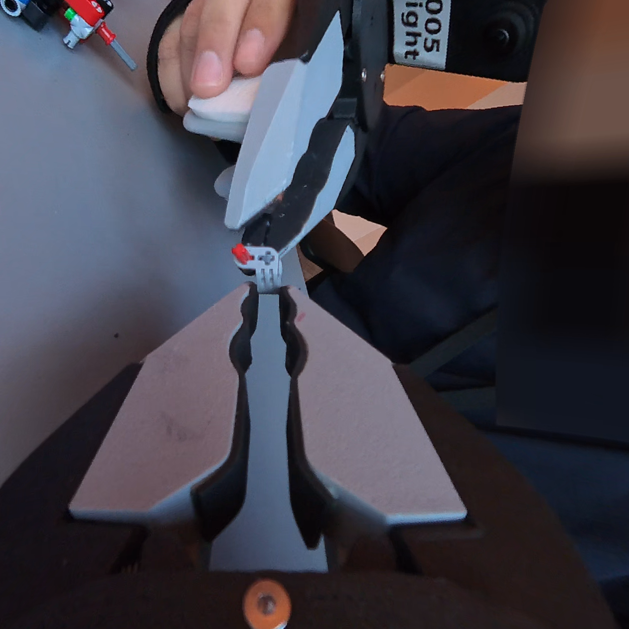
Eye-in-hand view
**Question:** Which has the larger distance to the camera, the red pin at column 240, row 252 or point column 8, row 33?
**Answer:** Point column 8, row 33.

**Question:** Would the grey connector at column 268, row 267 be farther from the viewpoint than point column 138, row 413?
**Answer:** Yes.

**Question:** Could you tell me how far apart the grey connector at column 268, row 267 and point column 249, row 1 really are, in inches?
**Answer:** 5.0 in.

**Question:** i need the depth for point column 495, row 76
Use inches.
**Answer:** 8.3 in.

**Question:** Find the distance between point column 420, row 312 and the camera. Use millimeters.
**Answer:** 353 mm.

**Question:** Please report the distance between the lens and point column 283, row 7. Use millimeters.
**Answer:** 172 mm.

